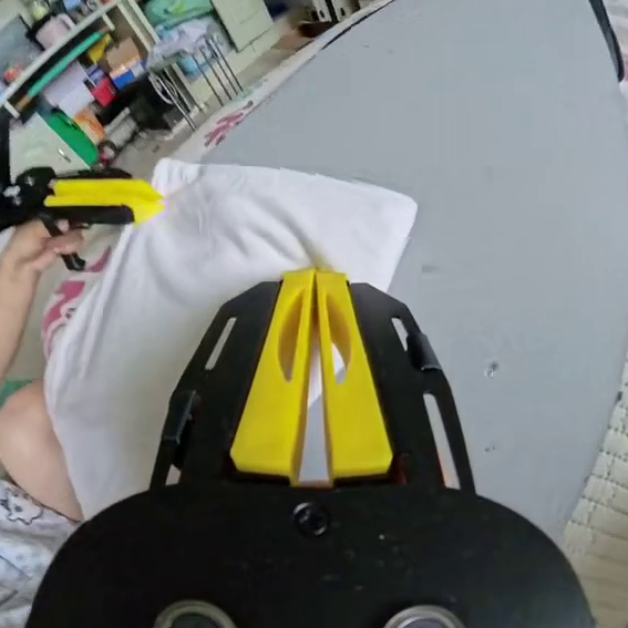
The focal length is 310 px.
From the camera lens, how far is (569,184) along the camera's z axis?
0.686ft

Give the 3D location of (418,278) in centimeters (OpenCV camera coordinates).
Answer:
(7.9, -2.6, 22.8)

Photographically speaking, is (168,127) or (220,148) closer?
(220,148)

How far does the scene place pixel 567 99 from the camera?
0.818ft

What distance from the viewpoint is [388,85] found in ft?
1.162

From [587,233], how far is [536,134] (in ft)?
0.440

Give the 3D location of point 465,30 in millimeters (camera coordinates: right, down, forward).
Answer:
(282, -508, 379)

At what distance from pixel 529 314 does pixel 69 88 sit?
2.849 metres

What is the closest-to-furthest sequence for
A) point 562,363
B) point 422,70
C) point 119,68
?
1. point 562,363
2. point 422,70
3. point 119,68

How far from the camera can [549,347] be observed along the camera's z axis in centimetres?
17.5

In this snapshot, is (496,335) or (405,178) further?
(405,178)

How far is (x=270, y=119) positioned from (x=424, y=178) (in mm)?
272

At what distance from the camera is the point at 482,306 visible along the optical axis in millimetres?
204

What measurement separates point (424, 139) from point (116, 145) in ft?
9.882

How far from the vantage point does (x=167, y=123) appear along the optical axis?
1876 millimetres

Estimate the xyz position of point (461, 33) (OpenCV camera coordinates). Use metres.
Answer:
(0.266, -0.489, 0.375)

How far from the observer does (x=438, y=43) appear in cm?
37.7

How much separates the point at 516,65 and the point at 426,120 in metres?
0.210

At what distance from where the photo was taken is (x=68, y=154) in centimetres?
156.2

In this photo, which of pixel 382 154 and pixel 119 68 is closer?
pixel 382 154

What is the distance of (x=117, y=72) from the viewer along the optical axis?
1.523m

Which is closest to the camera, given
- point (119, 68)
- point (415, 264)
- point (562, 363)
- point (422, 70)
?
point (562, 363)

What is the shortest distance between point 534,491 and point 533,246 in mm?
173
